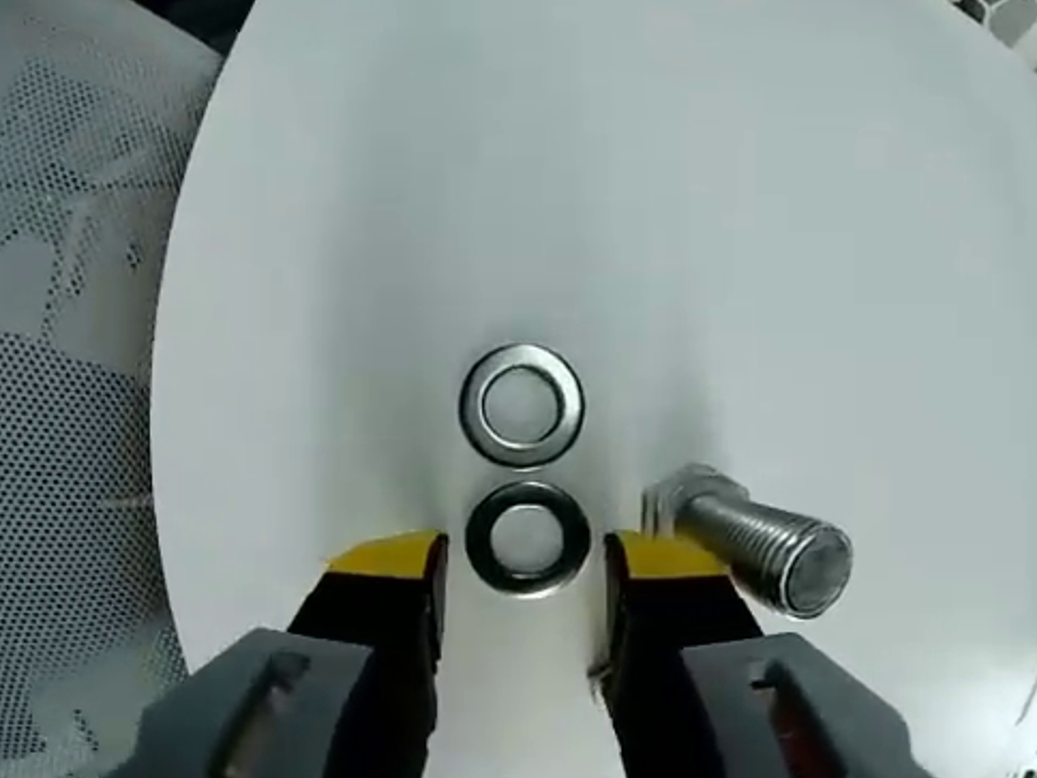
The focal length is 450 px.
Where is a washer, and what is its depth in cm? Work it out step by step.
Position in the image: (513, 453)
Opposite edges: (477, 450), (564, 363)
Apparent size = √((564 − 477)² + (450 − 363)²) = 123 px
Physical size ≈ 3.6 cm
Distance from the camera = focal length × physical size ÷ apparent size = 450 × 3.6 ÷ 123 = 13.2 cm
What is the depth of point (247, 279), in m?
0.14
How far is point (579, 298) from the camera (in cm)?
14.0
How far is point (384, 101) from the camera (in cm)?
16.0
